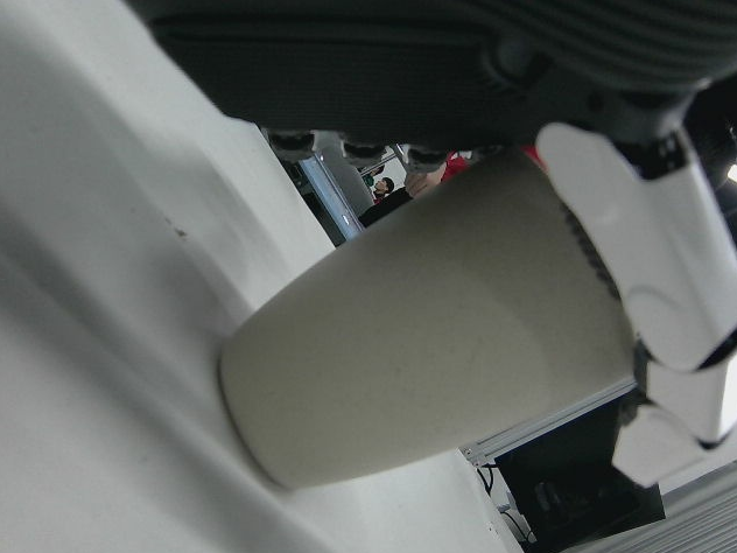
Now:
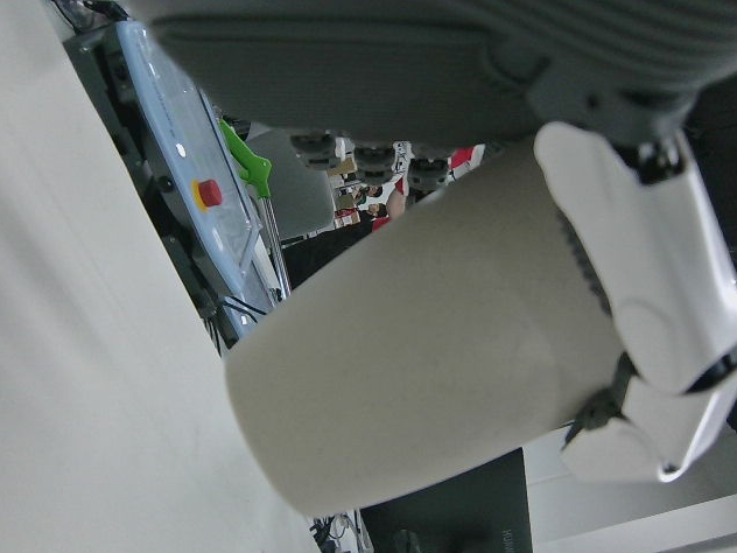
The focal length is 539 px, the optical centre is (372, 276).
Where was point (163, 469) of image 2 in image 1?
[443, 471]
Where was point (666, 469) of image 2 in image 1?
on the gripper
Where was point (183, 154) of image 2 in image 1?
[348, 222]
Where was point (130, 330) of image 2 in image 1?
hidden
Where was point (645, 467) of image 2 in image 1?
on the gripper
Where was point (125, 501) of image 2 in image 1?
[447, 497]
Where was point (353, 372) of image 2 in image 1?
out of view
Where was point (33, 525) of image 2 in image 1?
[441, 522]
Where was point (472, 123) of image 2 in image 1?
on the gripper
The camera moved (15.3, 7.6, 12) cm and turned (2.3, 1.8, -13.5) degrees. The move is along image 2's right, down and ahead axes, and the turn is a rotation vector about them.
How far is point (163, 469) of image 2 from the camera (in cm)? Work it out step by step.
Same point in image 1: (443, 471)
Lens distortion: small
Without the rotation = (443, 471) rotated by (-2.3, -1.8, 13.5) degrees = (376, 505)
Parallax in x = 376 - 163 = 213 px
Pixels from centre = 376 - 372 = 4 px
Depth = (focal length * move right - pixels from centre * move ahead) / parallax = (539 * 15.3 - 4 * 12) / 213 = (8246.7 - 48) / 213 = 8198.7 / 213 = 38.5 cm
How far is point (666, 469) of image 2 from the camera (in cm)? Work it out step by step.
Same point in image 1: it moves with the camera, so can't triangulate
Depth by eye ≈ 10.5 cm
